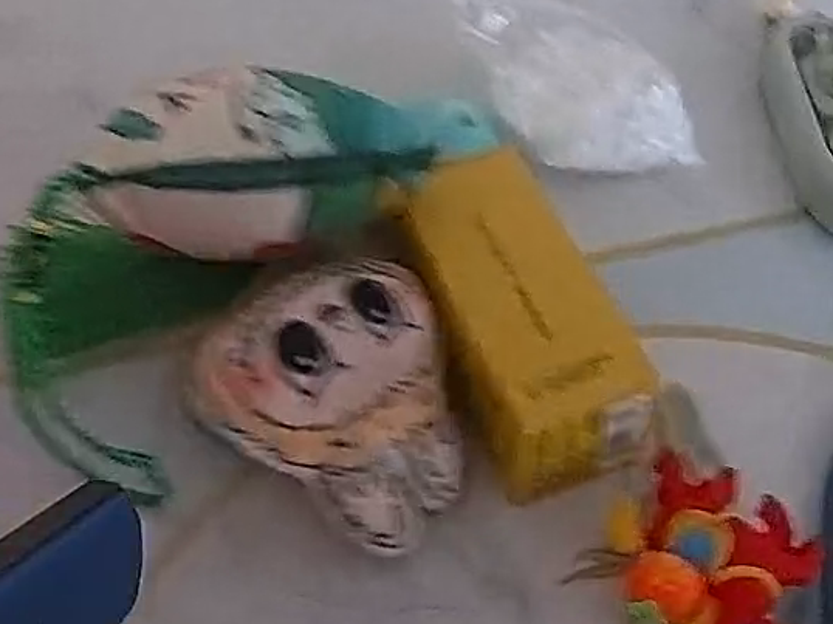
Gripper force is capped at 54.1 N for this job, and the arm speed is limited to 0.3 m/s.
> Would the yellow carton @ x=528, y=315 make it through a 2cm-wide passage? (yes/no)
no
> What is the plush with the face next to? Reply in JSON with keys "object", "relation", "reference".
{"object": "plush with a face", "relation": "next to", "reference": "yellow box"}
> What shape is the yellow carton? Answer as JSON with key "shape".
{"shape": "rectangular box"}
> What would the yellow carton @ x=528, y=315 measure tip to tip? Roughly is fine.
around 8cm
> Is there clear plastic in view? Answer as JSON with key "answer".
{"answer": "yes"}
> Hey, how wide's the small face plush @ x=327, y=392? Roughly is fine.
around 6cm
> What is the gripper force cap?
The gripper force is capped at 54.1 N.
